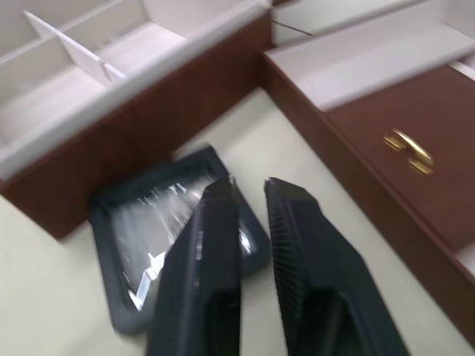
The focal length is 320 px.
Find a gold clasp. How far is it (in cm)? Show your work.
Pixel: (421, 160)
Endpoints: (391, 133), (433, 171)
Size in pixels = √((433 − 391)² + (171 − 133)²) = 57 px
Actual size ≈ 2.4 cm
Depth = focal length × actual size ÷ size in pixels = 320 × 2.4 ÷ 57 = 13.5 cm
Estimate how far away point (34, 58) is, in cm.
24.1
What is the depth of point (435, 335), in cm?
11.8
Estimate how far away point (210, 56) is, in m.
0.168
